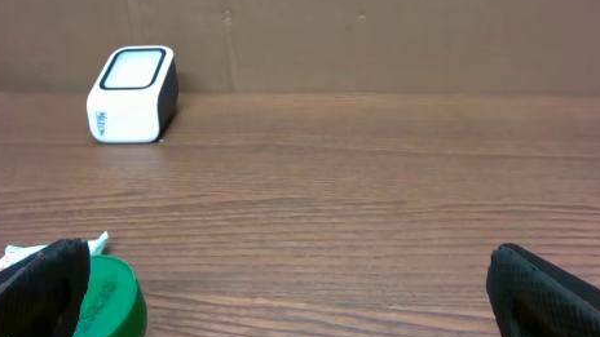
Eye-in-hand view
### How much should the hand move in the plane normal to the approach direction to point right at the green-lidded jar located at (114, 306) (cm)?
left: 8.7, down: 10.3

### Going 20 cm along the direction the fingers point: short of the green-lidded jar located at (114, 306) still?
no

